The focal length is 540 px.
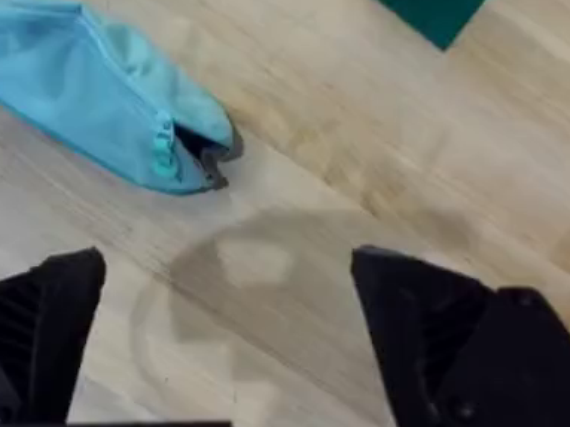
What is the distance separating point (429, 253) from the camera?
0.439 m

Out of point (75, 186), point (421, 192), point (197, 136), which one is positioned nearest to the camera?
point (197, 136)

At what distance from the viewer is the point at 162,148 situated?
33.5cm

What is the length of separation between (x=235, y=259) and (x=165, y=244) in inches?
2.21

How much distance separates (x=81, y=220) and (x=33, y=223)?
0.124ft

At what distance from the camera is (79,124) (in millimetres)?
359

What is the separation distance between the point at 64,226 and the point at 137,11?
0.583 feet

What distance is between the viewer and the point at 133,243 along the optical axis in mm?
416

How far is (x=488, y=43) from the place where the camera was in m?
0.442

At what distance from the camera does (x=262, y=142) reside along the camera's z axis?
16.75 inches

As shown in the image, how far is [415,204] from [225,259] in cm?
15.4

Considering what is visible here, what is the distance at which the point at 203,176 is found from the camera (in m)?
0.374

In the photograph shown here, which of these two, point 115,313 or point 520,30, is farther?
point 520,30

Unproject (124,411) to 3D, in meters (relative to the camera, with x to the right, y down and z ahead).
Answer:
(-0.127, 0.156, 0.415)

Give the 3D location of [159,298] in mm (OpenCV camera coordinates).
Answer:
(-98, 67, 418)

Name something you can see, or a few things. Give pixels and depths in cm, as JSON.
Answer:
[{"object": "bag", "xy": [84, 84], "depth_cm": 35.3}]

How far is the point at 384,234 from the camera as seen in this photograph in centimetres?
43.5

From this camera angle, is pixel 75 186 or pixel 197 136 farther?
pixel 75 186
